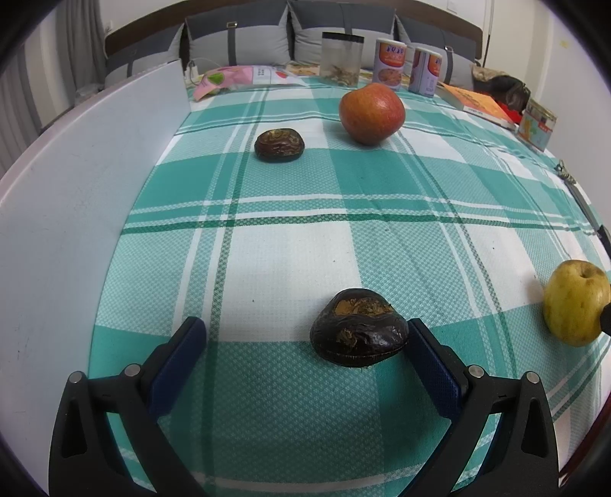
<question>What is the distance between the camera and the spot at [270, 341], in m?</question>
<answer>It's 0.107 m away.</answer>
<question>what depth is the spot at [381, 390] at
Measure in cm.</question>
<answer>That's 9.1 cm.</answer>
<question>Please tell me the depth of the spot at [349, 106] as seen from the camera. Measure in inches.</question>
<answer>Somewhere near 7.3 in.</answer>
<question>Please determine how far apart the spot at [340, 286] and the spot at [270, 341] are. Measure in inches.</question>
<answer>Somewhere around 1.8 in.</answer>
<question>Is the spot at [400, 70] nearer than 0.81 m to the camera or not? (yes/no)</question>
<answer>Yes.</answer>
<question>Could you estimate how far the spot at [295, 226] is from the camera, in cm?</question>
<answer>Its depth is about 15.1 cm.</answer>
